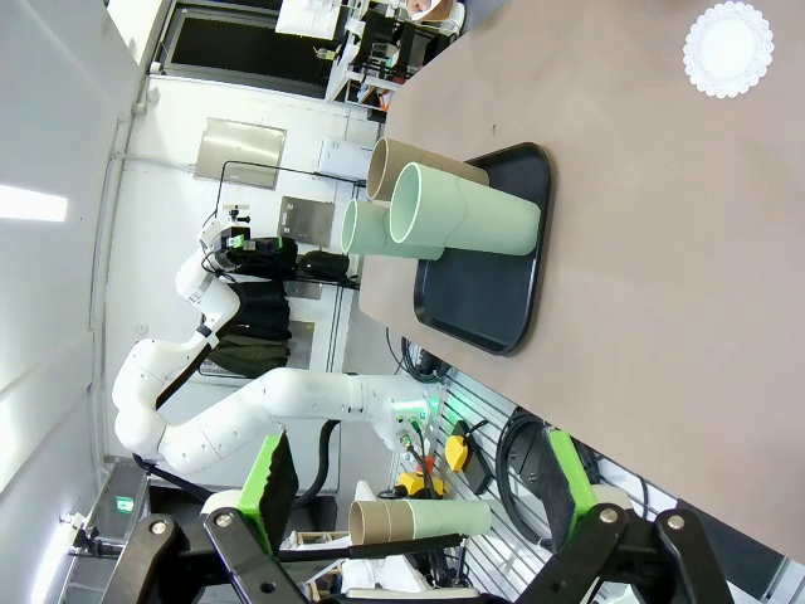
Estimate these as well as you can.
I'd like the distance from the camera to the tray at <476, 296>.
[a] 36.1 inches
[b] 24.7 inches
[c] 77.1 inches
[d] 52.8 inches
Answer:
b
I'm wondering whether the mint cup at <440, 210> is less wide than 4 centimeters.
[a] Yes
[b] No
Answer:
b
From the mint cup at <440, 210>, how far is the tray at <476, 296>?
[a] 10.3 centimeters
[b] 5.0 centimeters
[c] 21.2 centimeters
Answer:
c
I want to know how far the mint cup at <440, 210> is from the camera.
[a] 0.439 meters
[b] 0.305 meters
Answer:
a
